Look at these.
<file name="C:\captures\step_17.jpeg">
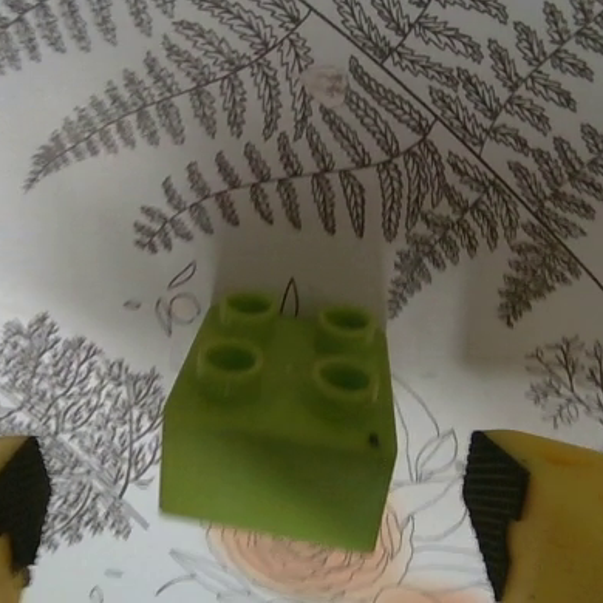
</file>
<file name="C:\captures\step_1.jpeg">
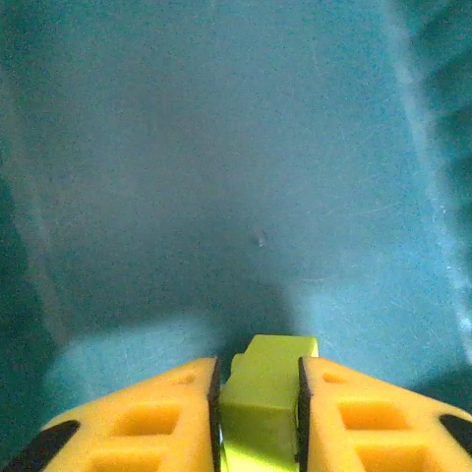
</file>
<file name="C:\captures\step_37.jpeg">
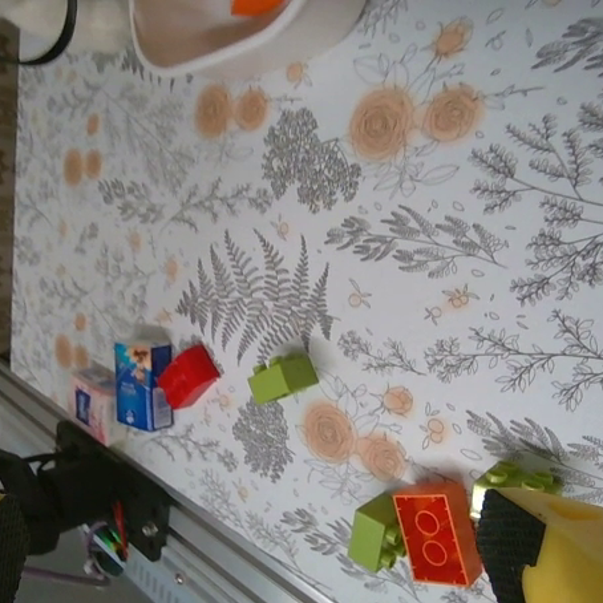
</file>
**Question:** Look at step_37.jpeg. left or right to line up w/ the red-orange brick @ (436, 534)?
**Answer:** right

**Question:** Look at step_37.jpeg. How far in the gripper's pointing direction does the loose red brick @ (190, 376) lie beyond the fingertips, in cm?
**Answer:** about 28.3 centimetres

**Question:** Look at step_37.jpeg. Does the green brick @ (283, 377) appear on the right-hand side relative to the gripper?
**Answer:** yes

